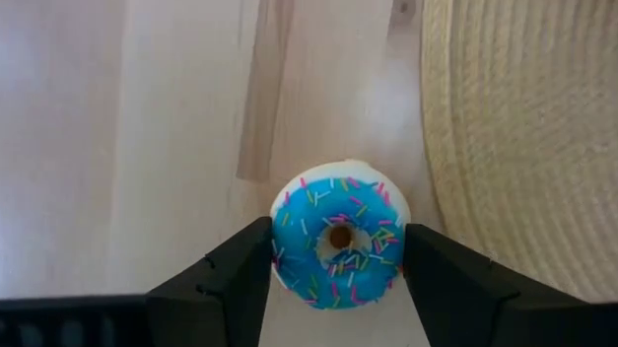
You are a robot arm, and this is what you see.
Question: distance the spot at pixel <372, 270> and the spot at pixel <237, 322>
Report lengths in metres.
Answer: That's roughly 0.048 metres.

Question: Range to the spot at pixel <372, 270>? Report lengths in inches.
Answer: It's 3.9 inches away.

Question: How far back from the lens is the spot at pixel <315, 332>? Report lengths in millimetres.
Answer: 126 millimetres.

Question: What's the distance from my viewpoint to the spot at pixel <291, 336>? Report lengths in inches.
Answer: Roughly 5.0 inches.

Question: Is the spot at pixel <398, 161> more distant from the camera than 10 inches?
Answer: no

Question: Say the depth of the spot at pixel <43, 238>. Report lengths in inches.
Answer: About 4.7 inches.

